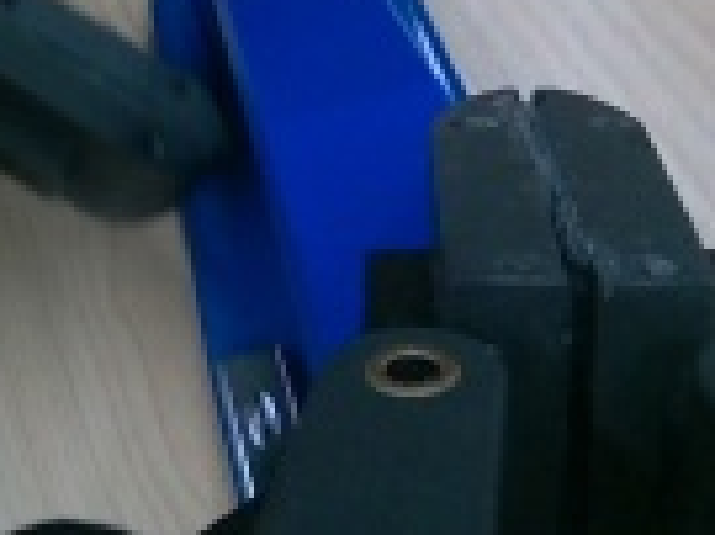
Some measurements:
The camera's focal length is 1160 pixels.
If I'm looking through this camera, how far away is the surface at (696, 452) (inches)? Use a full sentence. Looking through the camera, the surface at (696, 452) is about 2.9 inches away.
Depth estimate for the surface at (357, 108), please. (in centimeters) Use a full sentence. The camera sees the surface at (357, 108) at a depth of 15.4 centimeters.
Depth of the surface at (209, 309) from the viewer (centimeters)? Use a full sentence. The camera is separated from the surface at (209, 309) by 17.9 centimeters.
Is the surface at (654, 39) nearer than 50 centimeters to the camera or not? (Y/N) Y
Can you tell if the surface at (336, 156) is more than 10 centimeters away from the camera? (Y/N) Y
